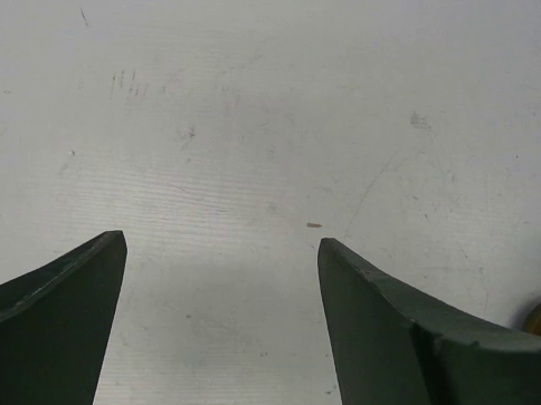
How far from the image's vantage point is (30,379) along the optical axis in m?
0.081

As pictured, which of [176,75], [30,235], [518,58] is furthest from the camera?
[518,58]

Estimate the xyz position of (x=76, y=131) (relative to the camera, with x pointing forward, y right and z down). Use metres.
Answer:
(0.340, -0.156, -0.057)

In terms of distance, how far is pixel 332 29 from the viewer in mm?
381

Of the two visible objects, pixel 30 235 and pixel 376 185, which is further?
pixel 376 185

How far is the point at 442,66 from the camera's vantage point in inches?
15.49

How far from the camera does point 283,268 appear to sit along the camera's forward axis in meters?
0.355

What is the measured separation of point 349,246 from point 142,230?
167 mm

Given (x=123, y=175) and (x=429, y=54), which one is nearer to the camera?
(x=123, y=175)

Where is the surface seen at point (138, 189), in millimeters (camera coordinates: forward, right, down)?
(343, -106, -11)

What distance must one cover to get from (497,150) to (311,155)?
0.541ft

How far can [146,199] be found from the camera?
343 millimetres

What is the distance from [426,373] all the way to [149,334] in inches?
11.84

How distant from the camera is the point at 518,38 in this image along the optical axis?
408 mm

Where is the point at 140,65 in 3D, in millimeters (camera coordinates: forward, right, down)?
(353, -107, -114)

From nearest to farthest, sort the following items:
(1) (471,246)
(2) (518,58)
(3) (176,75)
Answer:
(3) (176,75) < (1) (471,246) < (2) (518,58)

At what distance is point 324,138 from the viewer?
0.371 m

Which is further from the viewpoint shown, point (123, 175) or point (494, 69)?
point (494, 69)

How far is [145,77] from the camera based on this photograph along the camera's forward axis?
35.2cm

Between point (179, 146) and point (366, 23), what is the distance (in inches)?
7.69

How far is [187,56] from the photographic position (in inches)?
14.15

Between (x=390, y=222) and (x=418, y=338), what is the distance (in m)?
0.309

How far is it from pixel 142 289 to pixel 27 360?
0.867ft
